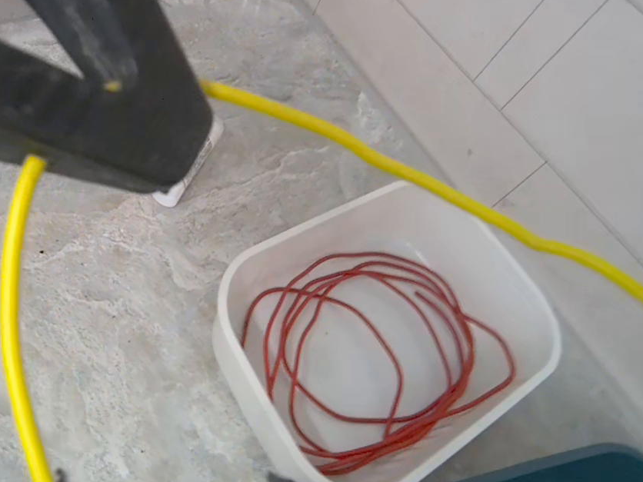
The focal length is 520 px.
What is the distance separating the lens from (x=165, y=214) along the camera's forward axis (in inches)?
16.57

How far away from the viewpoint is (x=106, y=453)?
12.56 inches

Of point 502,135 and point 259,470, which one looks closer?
point 259,470

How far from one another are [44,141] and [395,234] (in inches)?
17.89

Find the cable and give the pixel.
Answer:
(9,328)

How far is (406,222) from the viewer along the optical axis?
0.496m

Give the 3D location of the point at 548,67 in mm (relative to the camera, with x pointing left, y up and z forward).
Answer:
(-183, 141, 518)

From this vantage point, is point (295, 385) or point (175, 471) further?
point (295, 385)

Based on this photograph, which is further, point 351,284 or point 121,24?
point 351,284

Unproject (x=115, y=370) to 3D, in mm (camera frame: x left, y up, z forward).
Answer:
(144, -86, 344)

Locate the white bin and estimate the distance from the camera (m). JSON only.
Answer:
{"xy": [364, 367], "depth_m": 0.433}

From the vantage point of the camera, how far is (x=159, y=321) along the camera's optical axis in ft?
1.234

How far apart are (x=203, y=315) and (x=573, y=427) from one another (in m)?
0.310

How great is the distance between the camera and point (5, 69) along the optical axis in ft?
0.178

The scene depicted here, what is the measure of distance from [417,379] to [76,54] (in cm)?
40.9

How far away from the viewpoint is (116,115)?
0.067 meters

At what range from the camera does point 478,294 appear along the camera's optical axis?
0.488 metres

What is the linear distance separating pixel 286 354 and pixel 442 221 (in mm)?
175

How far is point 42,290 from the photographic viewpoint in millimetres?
345
